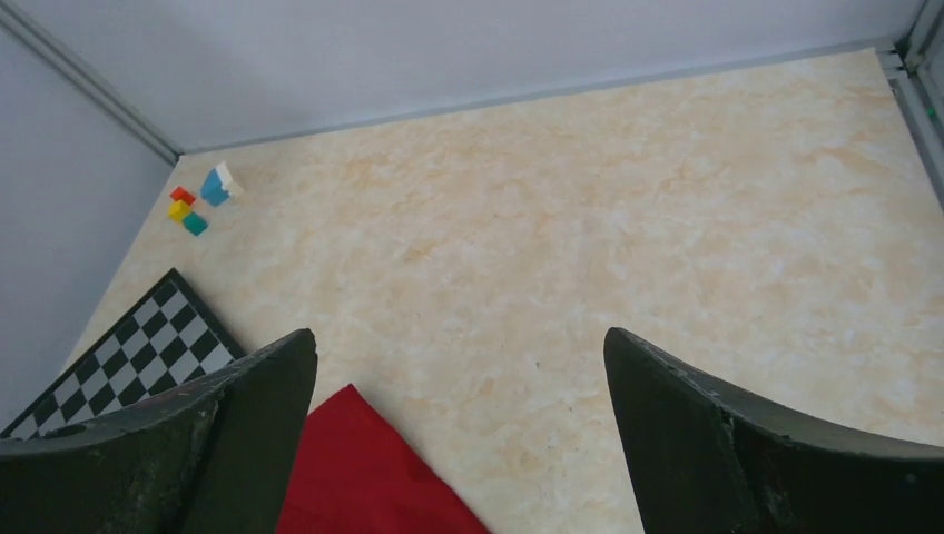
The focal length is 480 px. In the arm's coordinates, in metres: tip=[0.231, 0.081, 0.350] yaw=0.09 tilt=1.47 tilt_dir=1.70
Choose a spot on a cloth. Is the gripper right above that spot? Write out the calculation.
Cloth: pixel (365, 488)
Going straight down, the gripper lands at: (584, 501)
Gap right in the image ≈ -0.210 m
Gap up in the image ≈ 0.019 m
Image right, in the arm's axes = (cos(yaw), sin(yaw)) = (cos(0.09), sin(0.09)) = (0.996, 0.090)
Image up, in the arm's axes = (-sin(yaw), cos(yaw)) = (-0.090, 0.996)
Move = gap right * image right + gap up * image up = -0.210 * (0.996, 0.090) + 0.019 * (-0.090, 0.996) = (-0.211, 0.000) m
Goal = tip + move = (0.231, 0.081) + (-0.211, 0.000) = (0.020, 0.081) m
Distance to move = sqrt((-0.211)^2 + 0.000^2) = 0.211 m
Lined up (within 0.02 m)? 0.211 >= 0.02, so no
